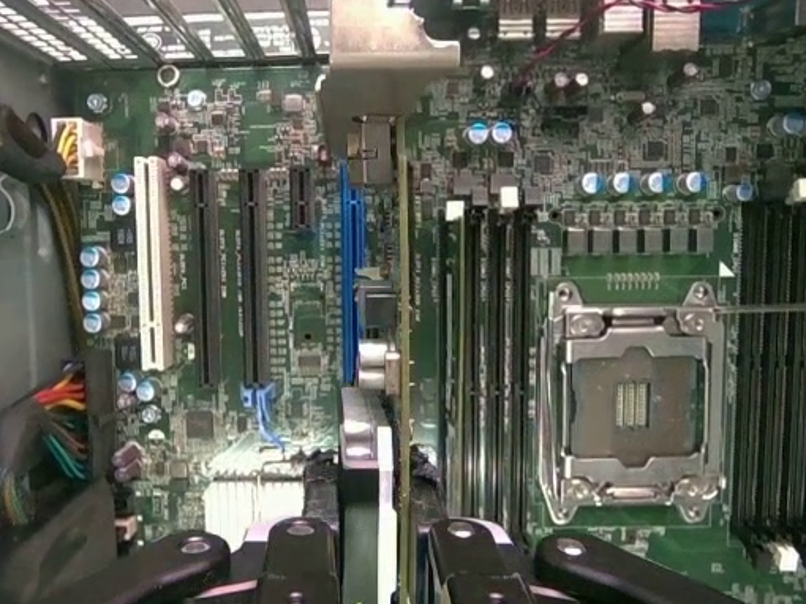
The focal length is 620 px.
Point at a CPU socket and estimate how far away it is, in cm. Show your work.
Location: (629, 396)
Edges: (629, 305), (632, 505)
Span in pixels = √((632 − 629)² + (505 − 305)²) = 200 px
True span ≈ 8.4 cm
Distance = focal length × true span / span in pixels = 620 × 8.4 / 200 = 26.0 cm
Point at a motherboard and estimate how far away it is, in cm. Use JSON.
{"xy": [621, 214], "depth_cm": 25.3}
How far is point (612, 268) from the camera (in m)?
0.256
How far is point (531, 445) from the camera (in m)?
0.262
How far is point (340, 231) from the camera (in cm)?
25.5
